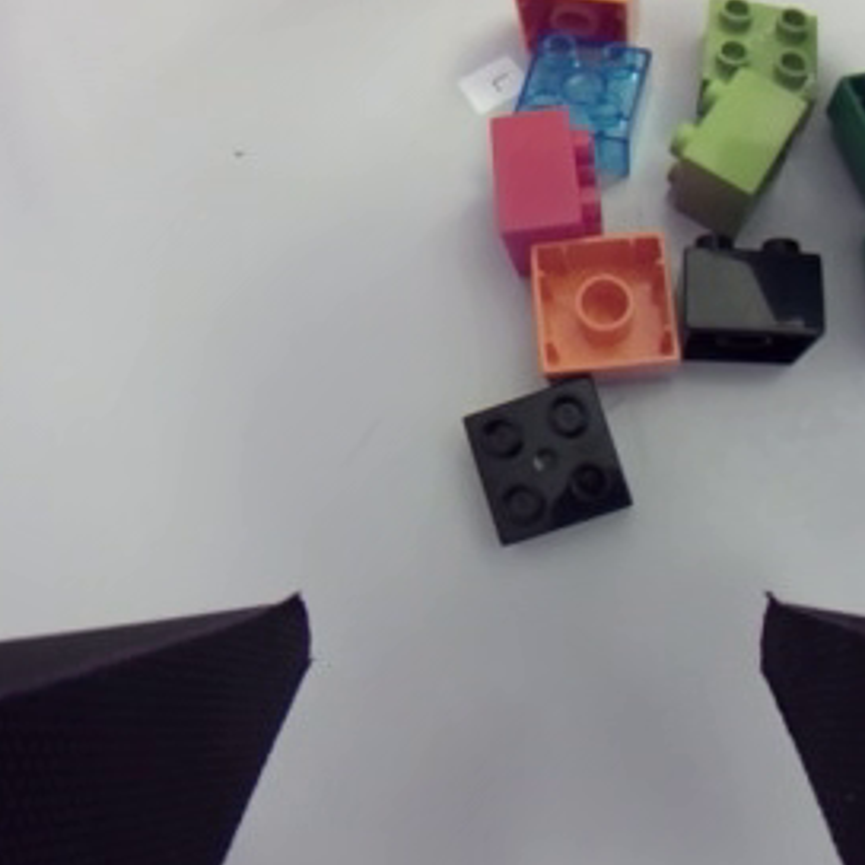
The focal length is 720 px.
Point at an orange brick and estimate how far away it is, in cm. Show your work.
Pixel: (602, 278)
Endpoints: (598, 236), (610, 370)
Size in the image = √((610 − 598)² + (370 − 236)²) = 135 px
True size ≈ 3.2 cm
Distance = focal length × true size ÷ size in the image = 720 × 3.2 ÷ 135 = 17.1 cm
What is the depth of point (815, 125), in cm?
18.3
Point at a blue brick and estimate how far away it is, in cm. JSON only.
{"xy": [586, 77], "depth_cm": 17.4}
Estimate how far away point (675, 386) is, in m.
0.180
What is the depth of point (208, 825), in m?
0.070
